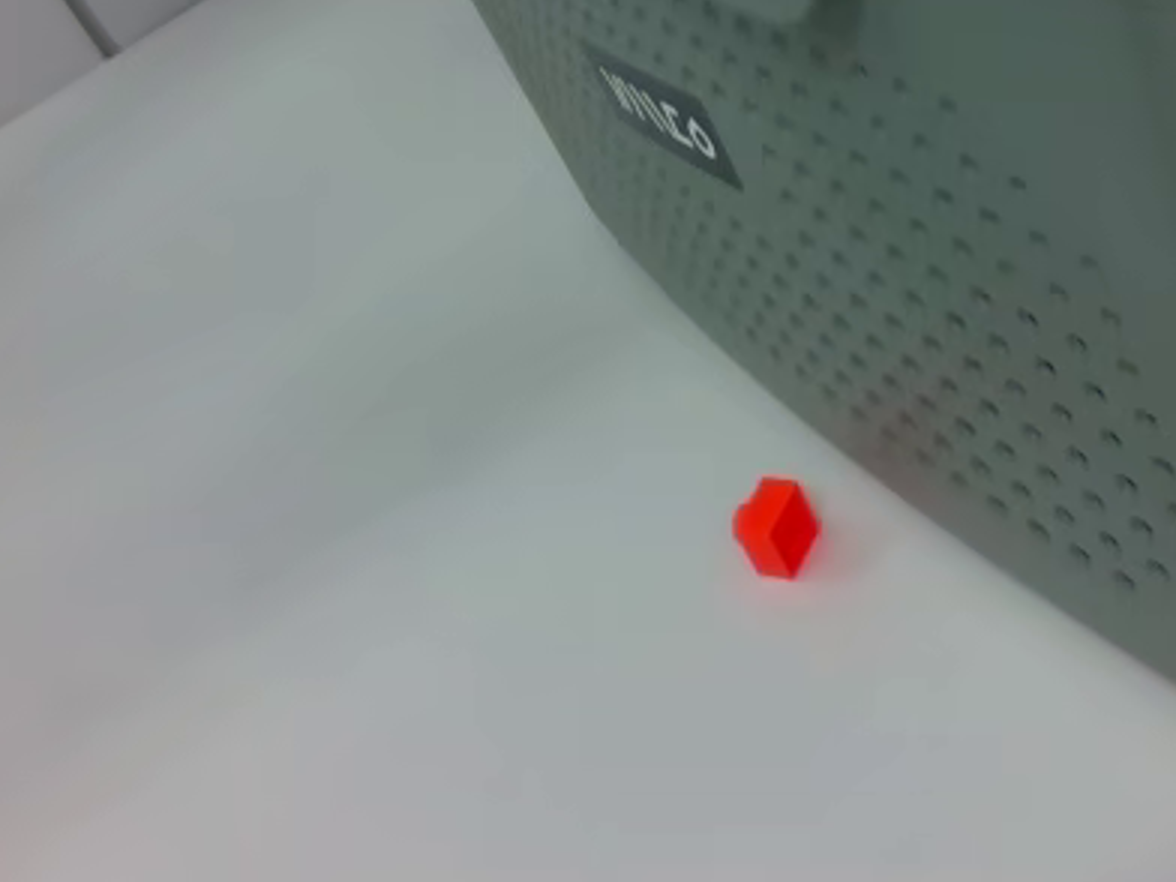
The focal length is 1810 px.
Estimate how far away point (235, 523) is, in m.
0.488
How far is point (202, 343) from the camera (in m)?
0.561
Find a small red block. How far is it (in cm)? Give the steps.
Location: (775, 523)
Edges: (744, 501), (808, 551)
Apparent span = sqrt((808 - 744)^2 + (551 - 501)^2) = 81 px
Real span: about 1.8 cm
Depth = focal length * real span / apparent span = 1810 * 1.8 / 81 = 40.2 cm
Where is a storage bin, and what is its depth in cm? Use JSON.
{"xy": [1108, 154], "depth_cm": 22.0}
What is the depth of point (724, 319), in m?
0.415
